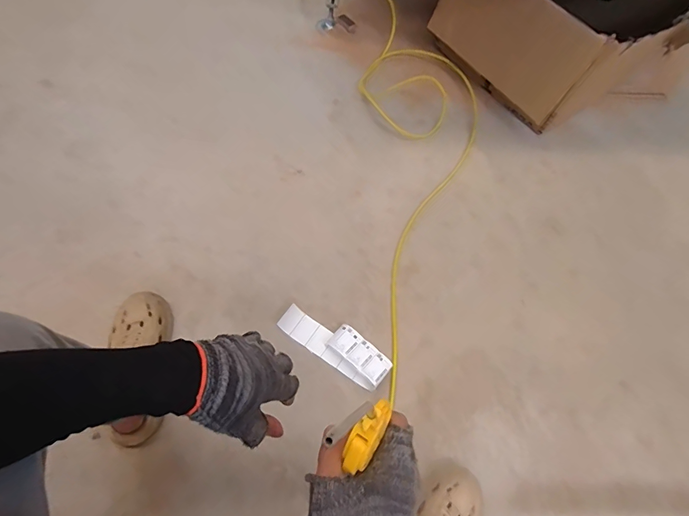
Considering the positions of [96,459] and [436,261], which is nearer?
[96,459]

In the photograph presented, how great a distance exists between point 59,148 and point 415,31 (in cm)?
113.2

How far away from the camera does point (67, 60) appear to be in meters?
1.13

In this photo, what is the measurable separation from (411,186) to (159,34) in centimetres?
91.1

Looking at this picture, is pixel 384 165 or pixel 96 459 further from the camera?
pixel 384 165

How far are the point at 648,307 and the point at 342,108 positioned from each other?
932mm

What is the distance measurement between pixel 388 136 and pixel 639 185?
0.71 meters

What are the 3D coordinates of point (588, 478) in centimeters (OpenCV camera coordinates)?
(46.7, 42.5, 75.4)

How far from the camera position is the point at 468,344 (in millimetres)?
850

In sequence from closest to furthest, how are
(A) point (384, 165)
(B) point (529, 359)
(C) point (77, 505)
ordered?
(C) point (77, 505), (B) point (529, 359), (A) point (384, 165)

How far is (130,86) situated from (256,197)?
2.021 feet

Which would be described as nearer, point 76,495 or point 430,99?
point 76,495

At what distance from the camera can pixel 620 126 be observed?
1.12 meters

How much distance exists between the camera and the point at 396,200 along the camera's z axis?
3.374ft

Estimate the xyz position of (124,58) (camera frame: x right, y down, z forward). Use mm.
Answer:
(-673, -611, 1199)

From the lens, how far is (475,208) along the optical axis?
101.6cm

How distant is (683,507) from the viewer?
0.75 m

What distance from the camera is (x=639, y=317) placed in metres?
0.91

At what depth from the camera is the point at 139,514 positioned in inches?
26.00

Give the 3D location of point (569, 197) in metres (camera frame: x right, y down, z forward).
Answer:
(0.586, -0.159, 1.026)

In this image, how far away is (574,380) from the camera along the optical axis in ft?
2.78

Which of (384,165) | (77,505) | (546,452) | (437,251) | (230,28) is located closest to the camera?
(77,505)

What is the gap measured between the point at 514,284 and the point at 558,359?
0.19 meters
